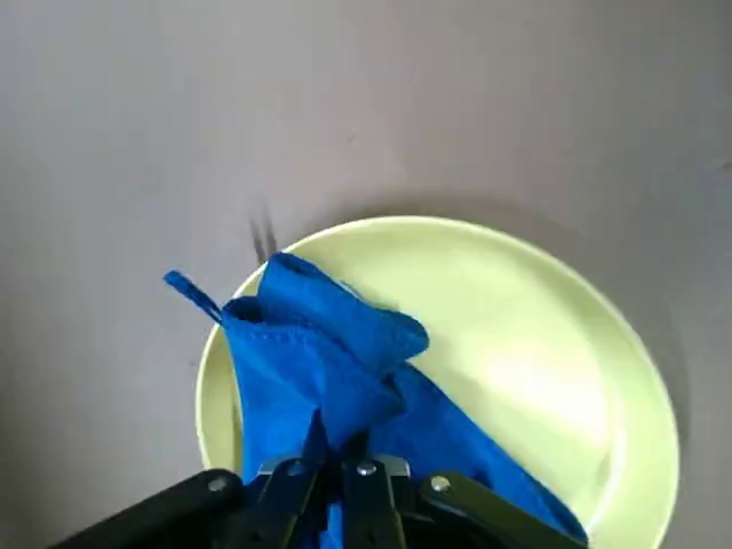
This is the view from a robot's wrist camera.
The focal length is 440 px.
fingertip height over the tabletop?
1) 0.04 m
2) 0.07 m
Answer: 1
